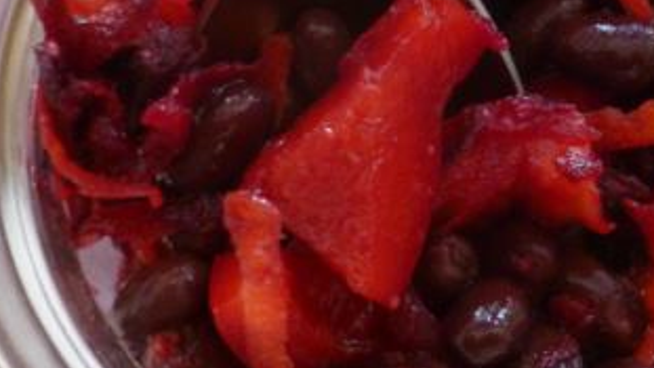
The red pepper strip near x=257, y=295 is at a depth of 197 mm.
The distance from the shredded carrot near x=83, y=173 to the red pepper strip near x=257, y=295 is 23 mm.
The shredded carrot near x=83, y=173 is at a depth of 204 mm.
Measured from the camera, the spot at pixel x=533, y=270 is 203 mm away.
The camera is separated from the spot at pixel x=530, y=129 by 205 mm.
